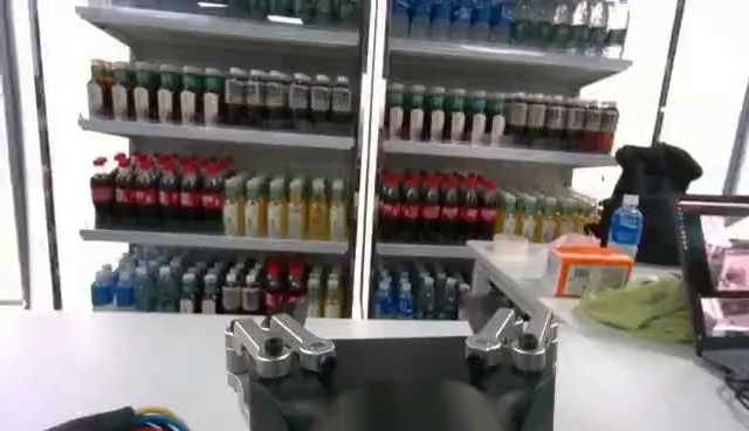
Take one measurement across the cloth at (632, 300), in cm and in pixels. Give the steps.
Actual size ≈ 9.0 cm
Endpoints: (630, 282), (638, 335)
Size in the image = √((638 − 630)² + (335 − 282)²) = 54 px
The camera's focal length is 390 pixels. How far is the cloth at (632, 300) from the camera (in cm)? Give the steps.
Depth = focal length × actual size ÷ size in the image = 390 × 9.0 ÷ 54 = 65.0 cm
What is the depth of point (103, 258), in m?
1.927
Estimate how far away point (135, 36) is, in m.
1.387
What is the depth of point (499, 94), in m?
1.361
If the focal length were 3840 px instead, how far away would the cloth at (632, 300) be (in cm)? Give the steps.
Depth = focal length × actual size ÷ size in the image = 3840 × 9.0 ÷ 54 = 640.0 cm
